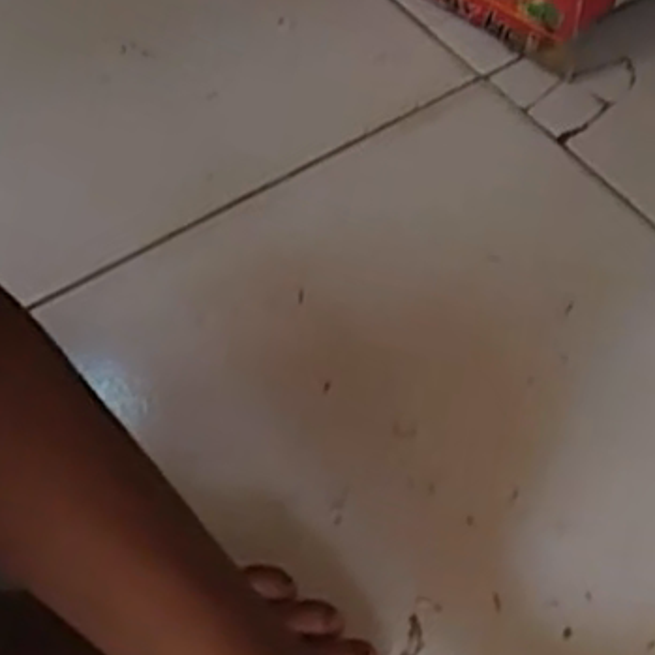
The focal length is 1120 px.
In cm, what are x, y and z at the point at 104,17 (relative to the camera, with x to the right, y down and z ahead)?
(-15.6, -21.8, 79.4)

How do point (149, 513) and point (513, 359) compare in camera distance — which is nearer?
point (149, 513)

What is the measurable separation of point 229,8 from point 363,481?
386 mm

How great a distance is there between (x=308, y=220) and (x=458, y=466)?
0.616 feet

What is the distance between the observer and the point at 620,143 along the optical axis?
68.7 centimetres

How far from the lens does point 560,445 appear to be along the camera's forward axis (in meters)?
0.574

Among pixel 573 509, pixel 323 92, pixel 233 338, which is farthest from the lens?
pixel 323 92

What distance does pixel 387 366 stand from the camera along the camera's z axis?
613 millimetres

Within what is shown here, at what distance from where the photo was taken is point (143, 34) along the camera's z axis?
2.579 ft

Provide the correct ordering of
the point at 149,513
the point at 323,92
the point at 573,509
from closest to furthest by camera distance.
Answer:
1. the point at 149,513
2. the point at 573,509
3. the point at 323,92

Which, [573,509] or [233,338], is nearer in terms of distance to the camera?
[573,509]

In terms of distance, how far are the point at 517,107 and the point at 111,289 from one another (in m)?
0.277

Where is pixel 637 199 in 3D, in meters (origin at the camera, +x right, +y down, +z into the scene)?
(0.186, -0.076, 0.658)

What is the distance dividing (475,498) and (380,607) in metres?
0.069

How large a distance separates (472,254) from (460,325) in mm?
51

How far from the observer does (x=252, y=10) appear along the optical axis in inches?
31.17

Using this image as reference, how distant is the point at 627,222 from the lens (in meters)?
0.650

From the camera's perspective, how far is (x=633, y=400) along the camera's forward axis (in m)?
0.584

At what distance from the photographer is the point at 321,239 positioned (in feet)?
2.184

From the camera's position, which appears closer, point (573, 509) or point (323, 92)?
point (573, 509)

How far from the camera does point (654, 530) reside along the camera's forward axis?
0.544m

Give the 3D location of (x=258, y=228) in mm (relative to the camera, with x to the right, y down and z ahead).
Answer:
(-40, -60, 675)

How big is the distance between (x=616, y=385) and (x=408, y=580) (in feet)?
0.495
